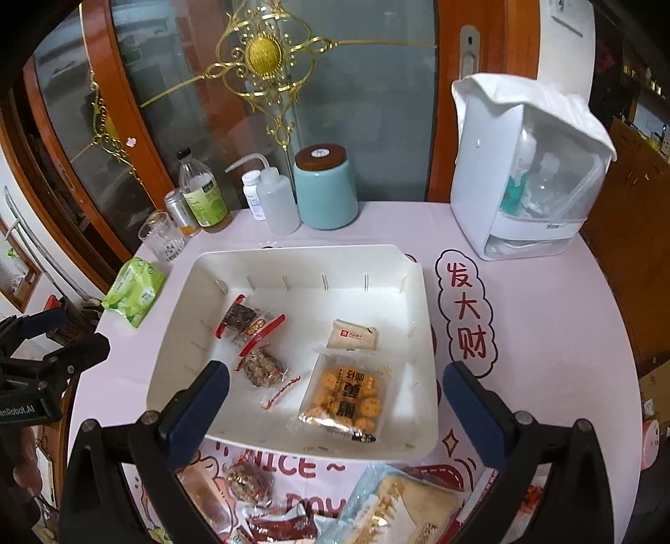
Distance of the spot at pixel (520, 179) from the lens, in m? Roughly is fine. 0.28
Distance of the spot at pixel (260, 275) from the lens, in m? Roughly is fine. 0.37
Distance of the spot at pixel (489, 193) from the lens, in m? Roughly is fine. 0.29
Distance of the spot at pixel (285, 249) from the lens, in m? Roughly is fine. 0.33
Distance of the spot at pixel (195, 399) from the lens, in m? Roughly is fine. 0.08
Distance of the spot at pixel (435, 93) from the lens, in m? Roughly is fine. 0.33
